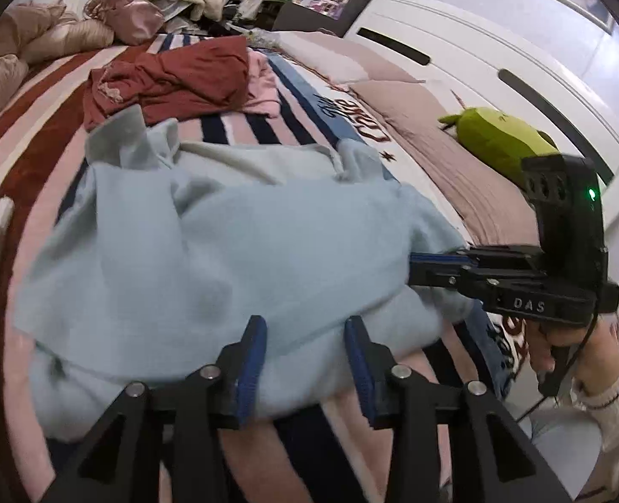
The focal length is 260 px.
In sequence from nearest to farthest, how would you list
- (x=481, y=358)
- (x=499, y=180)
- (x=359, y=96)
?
(x=481, y=358) → (x=499, y=180) → (x=359, y=96)

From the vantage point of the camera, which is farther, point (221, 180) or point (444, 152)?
point (444, 152)

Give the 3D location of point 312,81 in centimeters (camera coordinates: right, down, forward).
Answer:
(1.0, -50.5, 65.5)

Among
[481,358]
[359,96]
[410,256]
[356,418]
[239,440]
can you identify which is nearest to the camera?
[239,440]

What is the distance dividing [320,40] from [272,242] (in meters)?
1.179

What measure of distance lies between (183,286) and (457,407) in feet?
0.405

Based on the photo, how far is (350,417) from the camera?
13.9 cm

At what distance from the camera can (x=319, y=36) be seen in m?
0.925

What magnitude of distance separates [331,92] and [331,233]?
0.650m

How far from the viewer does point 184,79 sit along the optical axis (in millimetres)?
271

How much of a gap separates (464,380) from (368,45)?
1.415m

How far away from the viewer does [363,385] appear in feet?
0.258

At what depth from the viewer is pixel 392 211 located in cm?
19.4

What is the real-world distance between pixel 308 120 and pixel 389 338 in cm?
40.3

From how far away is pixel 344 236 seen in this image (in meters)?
0.162

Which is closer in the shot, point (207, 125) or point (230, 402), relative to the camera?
point (230, 402)

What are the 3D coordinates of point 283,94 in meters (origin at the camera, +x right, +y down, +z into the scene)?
(-0.054, -0.341, 0.487)

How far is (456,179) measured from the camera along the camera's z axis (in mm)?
434

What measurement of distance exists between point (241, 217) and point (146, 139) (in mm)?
103

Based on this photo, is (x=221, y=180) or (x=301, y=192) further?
(x=221, y=180)

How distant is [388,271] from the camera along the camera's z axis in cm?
16.2

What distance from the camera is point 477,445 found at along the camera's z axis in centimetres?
4.2

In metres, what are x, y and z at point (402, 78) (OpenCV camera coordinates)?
(0.349, -0.649, 0.769)
